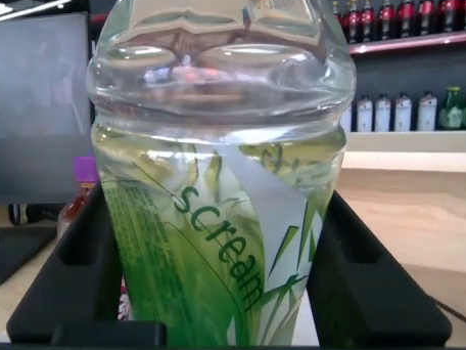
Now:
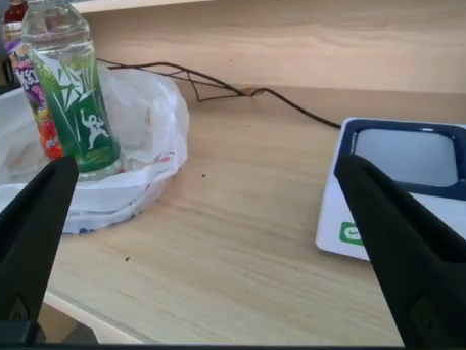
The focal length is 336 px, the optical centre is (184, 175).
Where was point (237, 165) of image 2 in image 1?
out of view
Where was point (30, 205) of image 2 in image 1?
on the gripper
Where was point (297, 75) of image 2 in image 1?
[415, 250]
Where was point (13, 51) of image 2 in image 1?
hidden
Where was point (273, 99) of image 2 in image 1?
hidden
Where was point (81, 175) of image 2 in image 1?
out of view
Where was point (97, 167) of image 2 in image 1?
out of view
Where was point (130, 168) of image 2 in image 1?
out of view
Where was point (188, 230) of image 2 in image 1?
out of view
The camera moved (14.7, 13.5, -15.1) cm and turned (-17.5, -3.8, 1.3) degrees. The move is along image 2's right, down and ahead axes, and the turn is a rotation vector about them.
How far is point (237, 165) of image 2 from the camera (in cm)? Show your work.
In image 1: out of view, so can't triangulate
Depth ≈ 40.4 cm
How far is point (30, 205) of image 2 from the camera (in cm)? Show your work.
In image 1: it moves with the camera, so can't triangulate
Depth ≈ 9.4 cm
